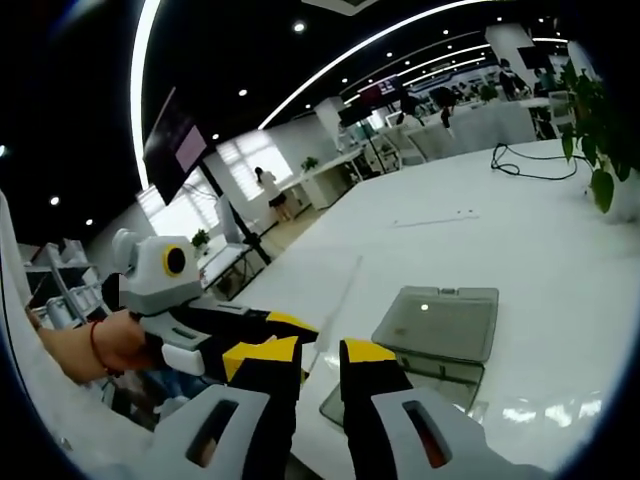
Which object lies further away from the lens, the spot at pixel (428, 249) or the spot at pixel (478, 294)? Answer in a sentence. The spot at pixel (428, 249) is further away.
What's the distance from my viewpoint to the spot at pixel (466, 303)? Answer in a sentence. The camera is 9.2 inches from the spot at pixel (466, 303).
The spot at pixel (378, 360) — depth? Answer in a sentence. I'd say 3.2 inches.
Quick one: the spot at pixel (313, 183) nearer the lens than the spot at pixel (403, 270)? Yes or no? No.
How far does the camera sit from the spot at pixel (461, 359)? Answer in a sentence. The camera is 6.4 inches from the spot at pixel (461, 359).
